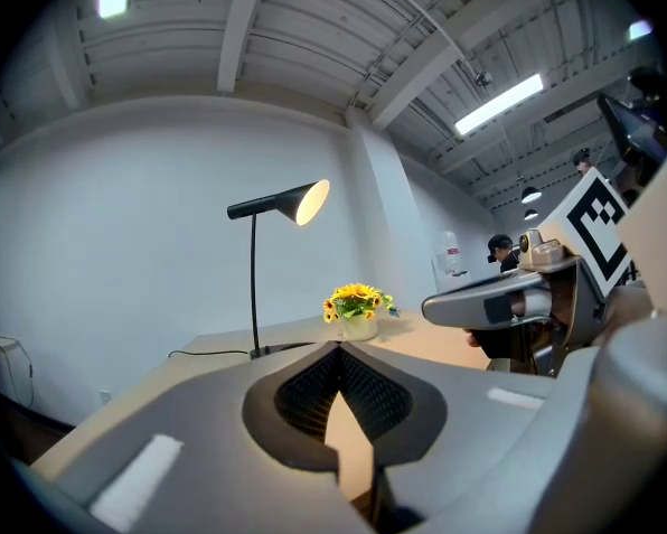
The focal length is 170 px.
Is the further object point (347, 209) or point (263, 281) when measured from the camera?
point (347, 209)

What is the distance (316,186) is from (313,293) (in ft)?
2.74

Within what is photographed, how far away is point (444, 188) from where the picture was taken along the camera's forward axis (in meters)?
3.19

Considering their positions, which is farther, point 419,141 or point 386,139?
point 419,141

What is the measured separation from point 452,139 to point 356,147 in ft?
8.90

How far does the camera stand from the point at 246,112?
3.835 feet

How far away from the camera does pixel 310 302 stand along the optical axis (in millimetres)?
1121

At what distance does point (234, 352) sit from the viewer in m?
0.45

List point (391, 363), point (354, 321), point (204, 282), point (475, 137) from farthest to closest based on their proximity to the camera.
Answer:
point (475, 137) → point (204, 282) → point (354, 321) → point (391, 363)

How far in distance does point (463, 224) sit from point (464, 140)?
1924mm

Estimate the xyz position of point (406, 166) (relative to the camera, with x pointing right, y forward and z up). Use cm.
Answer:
(127.8, 251.3, 175.2)

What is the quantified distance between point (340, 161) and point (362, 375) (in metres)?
1.95

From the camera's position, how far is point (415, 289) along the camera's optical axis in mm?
1345

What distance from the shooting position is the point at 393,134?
2460mm

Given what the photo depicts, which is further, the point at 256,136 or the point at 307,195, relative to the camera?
the point at 256,136

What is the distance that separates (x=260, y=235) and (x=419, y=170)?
3.16 metres

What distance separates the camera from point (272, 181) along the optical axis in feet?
3.86

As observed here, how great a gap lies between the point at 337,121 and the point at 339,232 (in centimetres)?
155.0

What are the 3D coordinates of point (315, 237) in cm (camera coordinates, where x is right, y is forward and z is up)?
(-13.9, 124.8, 21.8)

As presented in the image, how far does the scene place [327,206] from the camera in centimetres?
137.9

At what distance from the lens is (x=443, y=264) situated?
1686mm

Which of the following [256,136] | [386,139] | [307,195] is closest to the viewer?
[307,195]

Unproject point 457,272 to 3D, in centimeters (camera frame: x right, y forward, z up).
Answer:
(133.5, 158.3, -7.5)
